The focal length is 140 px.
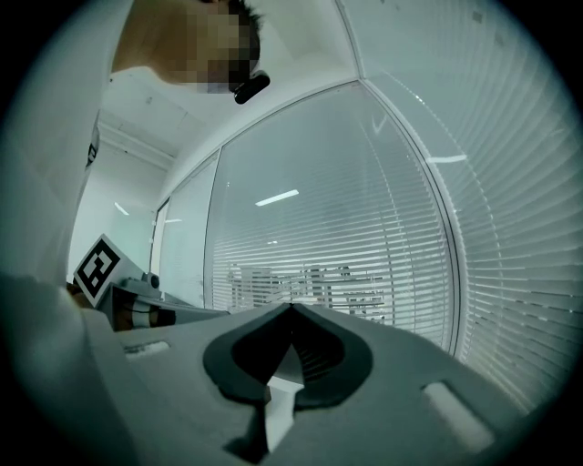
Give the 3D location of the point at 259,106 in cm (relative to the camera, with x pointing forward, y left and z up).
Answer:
(95.4, 29.9, 110.2)

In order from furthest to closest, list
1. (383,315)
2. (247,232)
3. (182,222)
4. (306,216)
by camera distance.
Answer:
(182,222), (247,232), (306,216), (383,315)

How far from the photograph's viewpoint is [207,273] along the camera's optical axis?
76.5 cm

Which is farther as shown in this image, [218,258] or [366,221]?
[218,258]

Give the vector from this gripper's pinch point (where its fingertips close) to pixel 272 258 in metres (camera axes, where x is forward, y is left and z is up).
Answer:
(0.476, 0.080, -0.070)

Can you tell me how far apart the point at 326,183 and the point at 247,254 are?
19.32 inches

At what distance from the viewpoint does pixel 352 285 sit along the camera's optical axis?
1.406 feet

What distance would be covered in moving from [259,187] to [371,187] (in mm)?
544

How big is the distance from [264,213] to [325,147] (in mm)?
432

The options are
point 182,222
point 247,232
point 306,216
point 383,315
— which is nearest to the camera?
point 383,315

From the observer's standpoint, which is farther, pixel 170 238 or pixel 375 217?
pixel 170 238

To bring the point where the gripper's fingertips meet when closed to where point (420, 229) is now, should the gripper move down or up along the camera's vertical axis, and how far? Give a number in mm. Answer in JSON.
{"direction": "up", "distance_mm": 55}

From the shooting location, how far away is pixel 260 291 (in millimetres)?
568

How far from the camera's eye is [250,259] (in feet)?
2.08

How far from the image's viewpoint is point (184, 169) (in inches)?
55.24

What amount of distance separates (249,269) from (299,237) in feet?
0.96

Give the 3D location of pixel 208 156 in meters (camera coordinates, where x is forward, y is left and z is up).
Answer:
(1.106, 0.813, 0.715)

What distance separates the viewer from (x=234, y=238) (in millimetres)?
712

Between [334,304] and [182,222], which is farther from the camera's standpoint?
[182,222]

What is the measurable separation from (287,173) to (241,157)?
1.463ft

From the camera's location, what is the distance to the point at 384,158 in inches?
18.03

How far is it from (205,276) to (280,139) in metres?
0.96

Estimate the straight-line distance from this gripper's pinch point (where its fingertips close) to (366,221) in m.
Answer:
0.45

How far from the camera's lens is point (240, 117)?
103.6 centimetres

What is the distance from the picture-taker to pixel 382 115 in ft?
1.60

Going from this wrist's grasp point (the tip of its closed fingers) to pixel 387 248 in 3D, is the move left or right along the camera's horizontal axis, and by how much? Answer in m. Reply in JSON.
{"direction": "right", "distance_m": 0.322}

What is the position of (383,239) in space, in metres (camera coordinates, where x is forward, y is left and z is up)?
(0.416, -0.304, -0.032)
